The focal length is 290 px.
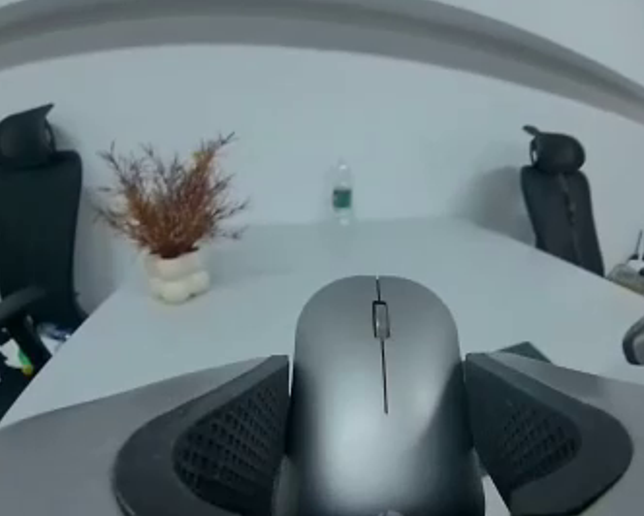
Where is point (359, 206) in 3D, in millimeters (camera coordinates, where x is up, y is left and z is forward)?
(178, -130, 999)

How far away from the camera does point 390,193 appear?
99.6 centimetres

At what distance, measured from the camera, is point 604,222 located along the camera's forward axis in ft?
4.034

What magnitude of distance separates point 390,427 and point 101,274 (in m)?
1.192

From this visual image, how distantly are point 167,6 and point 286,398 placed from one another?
1.114 m

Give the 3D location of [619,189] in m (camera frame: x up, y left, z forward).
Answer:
(0.356, -1.750, 1.174)

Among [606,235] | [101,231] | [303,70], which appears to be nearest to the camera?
[303,70]

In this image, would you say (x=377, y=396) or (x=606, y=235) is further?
(x=606, y=235)

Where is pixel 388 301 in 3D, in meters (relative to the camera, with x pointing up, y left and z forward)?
(-0.016, -0.023, 0.101)

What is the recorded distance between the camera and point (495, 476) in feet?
0.225

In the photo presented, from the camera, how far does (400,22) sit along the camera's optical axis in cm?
78.3

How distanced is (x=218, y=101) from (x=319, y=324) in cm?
93.6

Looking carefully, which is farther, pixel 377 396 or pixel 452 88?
pixel 452 88

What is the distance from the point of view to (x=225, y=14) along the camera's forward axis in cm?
72.4

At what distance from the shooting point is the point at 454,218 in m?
1.023

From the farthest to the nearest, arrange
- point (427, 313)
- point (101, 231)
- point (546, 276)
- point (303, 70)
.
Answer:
point (101, 231) > point (303, 70) > point (546, 276) > point (427, 313)

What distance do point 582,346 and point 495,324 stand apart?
0.134 metres

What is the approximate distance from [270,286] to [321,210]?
48.3 cm

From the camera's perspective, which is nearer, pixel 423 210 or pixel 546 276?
pixel 546 276

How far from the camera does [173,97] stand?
0.801 m

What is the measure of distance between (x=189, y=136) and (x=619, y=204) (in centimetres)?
224.0

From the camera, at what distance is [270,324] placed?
1.460ft

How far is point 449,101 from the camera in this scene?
0.903 metres
